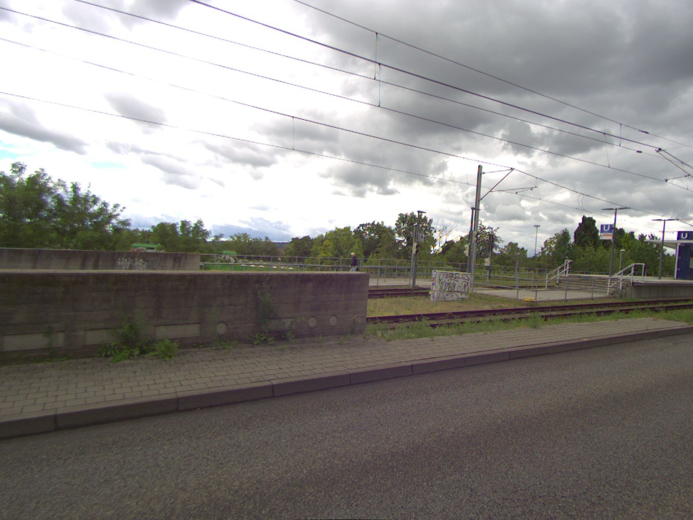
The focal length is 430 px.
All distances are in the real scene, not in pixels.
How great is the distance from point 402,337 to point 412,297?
11.0 meters

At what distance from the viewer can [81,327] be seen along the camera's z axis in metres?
5.27

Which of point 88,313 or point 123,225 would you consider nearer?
point 88,313

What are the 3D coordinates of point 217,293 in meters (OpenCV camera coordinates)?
(-1.86, 0.46, 6.13)

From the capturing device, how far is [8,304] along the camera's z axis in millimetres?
4830

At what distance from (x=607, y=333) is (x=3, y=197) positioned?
2311 centimetres

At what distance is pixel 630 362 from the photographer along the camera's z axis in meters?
6.67

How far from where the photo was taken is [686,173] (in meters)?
19.4

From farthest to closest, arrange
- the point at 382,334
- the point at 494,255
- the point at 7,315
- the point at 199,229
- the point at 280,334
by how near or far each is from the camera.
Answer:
the point at 494,255 > the point at 199,229 > the point at 382,334 > the point at 280,334 > the point at 7,315

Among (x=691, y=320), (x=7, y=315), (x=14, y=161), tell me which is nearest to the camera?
(x=7, y=315)

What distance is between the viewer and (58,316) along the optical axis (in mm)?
5099

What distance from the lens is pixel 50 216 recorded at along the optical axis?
22.9 meters

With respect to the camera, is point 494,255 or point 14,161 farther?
point 494,255

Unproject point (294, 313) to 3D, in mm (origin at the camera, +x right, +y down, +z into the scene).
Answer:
(-820, 817, 6717)

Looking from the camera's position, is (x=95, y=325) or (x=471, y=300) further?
(x=471, y=300)

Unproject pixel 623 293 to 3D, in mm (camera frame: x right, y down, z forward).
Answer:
(15556, 1820, 23931)

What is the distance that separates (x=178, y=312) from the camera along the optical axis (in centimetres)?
588

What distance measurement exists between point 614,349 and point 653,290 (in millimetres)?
23652

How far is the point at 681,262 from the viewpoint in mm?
33587

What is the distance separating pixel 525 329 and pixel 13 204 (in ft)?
75.1

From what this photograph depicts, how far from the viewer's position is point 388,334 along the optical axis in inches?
306

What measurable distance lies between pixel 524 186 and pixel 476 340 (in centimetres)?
2094

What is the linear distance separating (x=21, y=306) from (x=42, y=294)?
0.77ft
